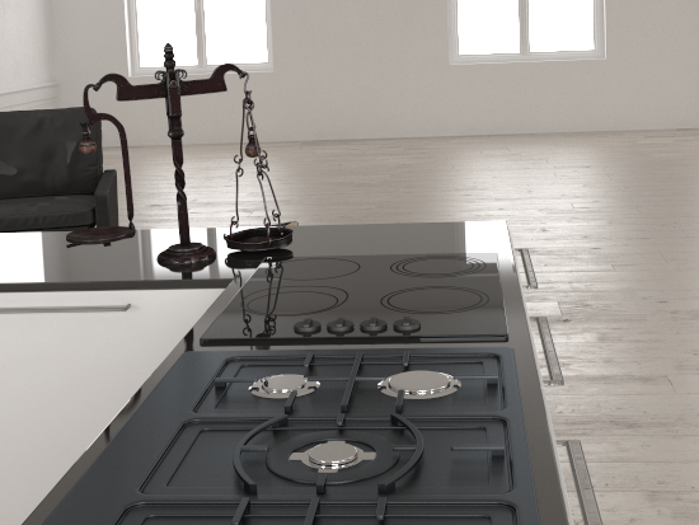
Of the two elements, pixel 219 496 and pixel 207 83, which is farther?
pixel 207 83

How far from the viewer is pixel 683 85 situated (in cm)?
1256

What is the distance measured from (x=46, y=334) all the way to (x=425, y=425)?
46.7 inches

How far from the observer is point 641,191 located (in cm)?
855

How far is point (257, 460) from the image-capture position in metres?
1.38

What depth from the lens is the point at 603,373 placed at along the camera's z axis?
14.5 feet

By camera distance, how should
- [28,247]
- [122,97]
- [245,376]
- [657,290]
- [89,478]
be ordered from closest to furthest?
[89,478], [245,376], [122,97], [28,247], [657,290]

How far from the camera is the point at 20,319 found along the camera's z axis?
2.39m

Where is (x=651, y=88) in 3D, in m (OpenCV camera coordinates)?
(3.43, -1.97, 12.60)

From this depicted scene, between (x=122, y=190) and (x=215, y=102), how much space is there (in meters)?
3.58

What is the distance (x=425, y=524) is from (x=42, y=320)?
140cm

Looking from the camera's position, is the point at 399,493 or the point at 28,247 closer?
the point at 399,493

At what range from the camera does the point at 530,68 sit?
12.7 m

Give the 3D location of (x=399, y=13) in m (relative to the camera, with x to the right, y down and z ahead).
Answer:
(0.58, -2.86, 12.70)

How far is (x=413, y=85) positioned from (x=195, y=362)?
1136 cm

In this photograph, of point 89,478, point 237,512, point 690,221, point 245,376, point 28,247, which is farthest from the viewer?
point 690,221

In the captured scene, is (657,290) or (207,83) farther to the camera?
(657,290)

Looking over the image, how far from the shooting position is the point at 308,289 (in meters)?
2.18

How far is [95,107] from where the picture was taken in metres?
13.3

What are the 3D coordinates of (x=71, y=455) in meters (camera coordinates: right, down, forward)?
(-0.59, 0.40, 2.45)

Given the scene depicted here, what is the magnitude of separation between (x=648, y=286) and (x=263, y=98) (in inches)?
317

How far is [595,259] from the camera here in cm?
634

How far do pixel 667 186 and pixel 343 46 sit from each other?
5202 millimetres
